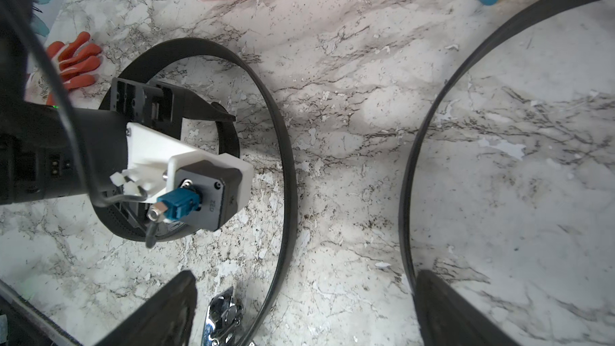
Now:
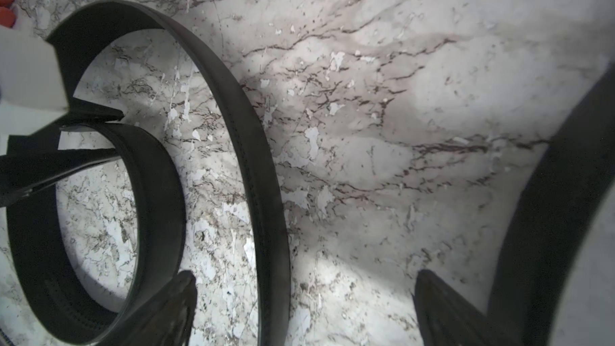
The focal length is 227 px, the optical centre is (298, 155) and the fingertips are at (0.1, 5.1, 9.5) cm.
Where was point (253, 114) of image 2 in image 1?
[280, 121]
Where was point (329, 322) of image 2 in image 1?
[321, 235]
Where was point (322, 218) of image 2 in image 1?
[317, 176]
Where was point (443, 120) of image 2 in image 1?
[376, 122]
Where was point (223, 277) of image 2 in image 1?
[254, 220]
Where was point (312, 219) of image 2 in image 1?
[312, 177]
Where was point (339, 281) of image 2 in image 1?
[327, 210]
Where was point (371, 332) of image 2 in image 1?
[344, 235]
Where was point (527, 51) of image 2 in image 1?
[409, 92]
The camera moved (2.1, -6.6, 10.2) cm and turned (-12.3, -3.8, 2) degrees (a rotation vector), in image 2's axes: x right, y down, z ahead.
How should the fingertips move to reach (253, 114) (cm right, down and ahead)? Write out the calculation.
Same point in image 1: (280, 121)
Lens distortion: small
With the camera's turn undone = (280, 121) rotated by (12.3, 3.8, -2) degrees = (292, 69)
Disparity in y = 69 - 114 = -45 px
Pixels from centre = 69 - 155 = -86 px
Depth = (focal length * move down - pixels from centre * move ahead) / disparity = (227 * (-6.6) - (-86) * 10.2) / (-45) = (-1498.2 - (-877.2)) / (-45) = -621 / (-45) = 13.8 cm
Right of the camera ~ -2.7 cm
Down from the camera ~ -2.3 cm
From the fingertips = (right, down, depth) - fingertips = (-2.7, -2.3, 13.8) - (0.1, 5.1, 9.5) = (-2.8, -7.4, 4.3) cm
Is that point where the fingertips would close? no
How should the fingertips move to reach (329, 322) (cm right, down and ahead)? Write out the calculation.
Same point in image 1: (321, 235)
Lens distortion: small
With the camera's turn undone = (321, 235) rotated by (12.3, 3.8, -2) degrees = (337, 183)
Disparity in y = 183 - 322 = -139 px
Pixels from centre = 183 - 155 = 28 px
Depth = (focal length * move down - pixels from centre * move ahead) / disparity = (227 * (-6.6) - 28 * 10.2) / (-139) = (-1498.2 - 285.6) / (-139) = -1783.8 / (-139) = 12.8 cm
Right of the camera ~ 1.8 cm
Down from the camera ~ 8.8 cm
From the fingertips = (right, down, depth) - fingertips = (1.8, 8.8, 12.8) - (0.1, 5.1, 9.5) = (1.7, 3.7, 3.3) cm
Is that point where the fingertips would close? no
